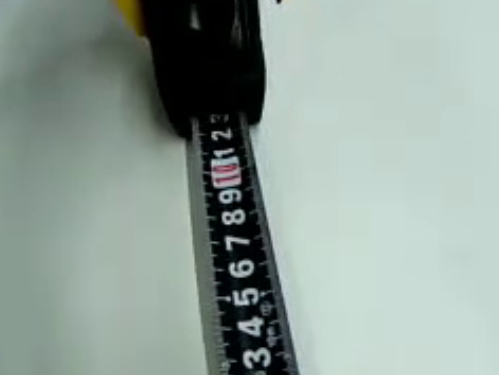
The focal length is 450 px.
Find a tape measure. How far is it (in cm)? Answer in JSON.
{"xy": [250, 344], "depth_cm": 13.0}
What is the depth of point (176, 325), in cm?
14.6
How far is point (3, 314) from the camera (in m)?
0.15
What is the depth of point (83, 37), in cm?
24.1
